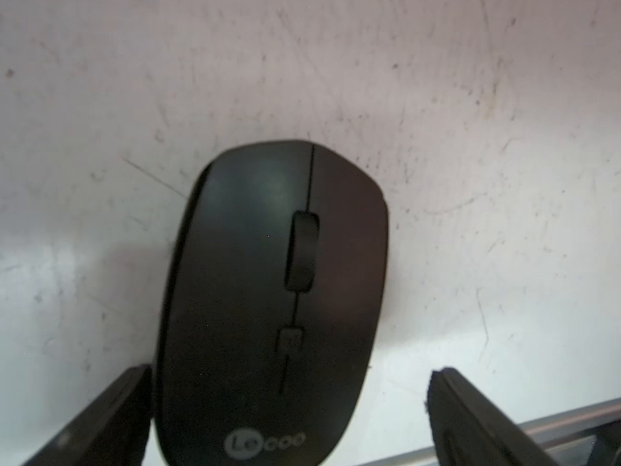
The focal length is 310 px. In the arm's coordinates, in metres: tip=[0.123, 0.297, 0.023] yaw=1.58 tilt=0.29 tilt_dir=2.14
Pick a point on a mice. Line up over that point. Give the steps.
Mice: at (276, 285)
Where the gripper would land: (300, 387)
Error right in the picture ≈ -0.007 m
Error up in the picture ≈ 0.035 m
Picture right, in the arm's axes = (cos(yaw), sin(yaw)) = (cos(1.58), sin(1.58)) = (-0.009, 1.000)
Picture up, in the arm's axes = (-sin(yaw), cos(yaw)) = (-1.000, -0.009)
Move = error right · picture right + error up · picture up = -0.007 · (-0.009, 1.000) + 0.035 · (-1.000, -0.009) = (-0.035, -0.007) m
Goal = tip + move = (0.123, 0.297) + (-0.035, -0.007) = (0.088, 0.290) m
Distance to move = √((-0.035)² + (-0.007)²) = 0.036 m
Lined up before the move (within 0.02 m)? 0.036 ≥ 0.02, so no
